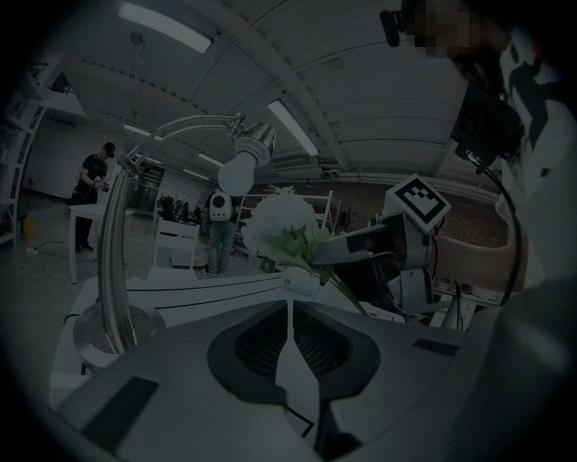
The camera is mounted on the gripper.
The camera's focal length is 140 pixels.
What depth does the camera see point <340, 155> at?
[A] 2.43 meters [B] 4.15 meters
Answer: [A] 2.43 meters
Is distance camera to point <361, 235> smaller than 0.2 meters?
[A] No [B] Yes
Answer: [B] Yes
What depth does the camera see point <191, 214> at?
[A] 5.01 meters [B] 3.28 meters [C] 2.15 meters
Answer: [A] 5.01 meters
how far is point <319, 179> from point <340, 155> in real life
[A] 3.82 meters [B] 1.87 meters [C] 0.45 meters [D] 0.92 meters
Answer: [D] 0.92 meters
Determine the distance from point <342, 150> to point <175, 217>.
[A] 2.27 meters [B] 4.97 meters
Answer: [B] 4.97 meters
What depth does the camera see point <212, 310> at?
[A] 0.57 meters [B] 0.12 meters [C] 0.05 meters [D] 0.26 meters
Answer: [D] 0.26 meters
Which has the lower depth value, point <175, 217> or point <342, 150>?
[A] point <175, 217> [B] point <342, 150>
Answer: [B] point <342, 150>
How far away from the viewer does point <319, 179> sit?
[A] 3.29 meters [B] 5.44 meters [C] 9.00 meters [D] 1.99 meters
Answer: [A] 3.29 meters
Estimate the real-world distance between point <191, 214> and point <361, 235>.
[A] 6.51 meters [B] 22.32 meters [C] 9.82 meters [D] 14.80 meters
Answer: [A] 6.51 meters
